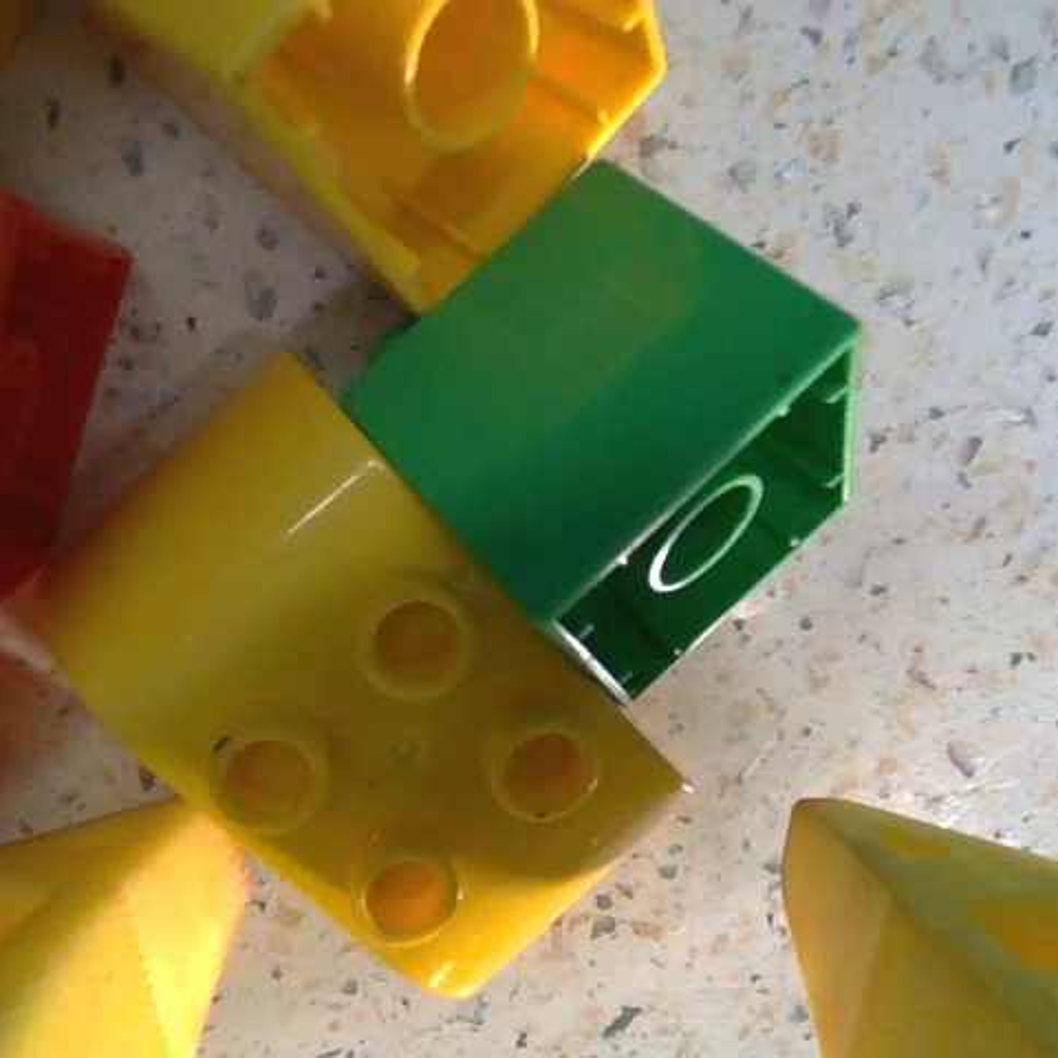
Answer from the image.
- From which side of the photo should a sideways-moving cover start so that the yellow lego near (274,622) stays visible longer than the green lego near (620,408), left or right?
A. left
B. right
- B. right
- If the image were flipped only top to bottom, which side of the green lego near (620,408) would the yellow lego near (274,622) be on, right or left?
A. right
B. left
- B. left
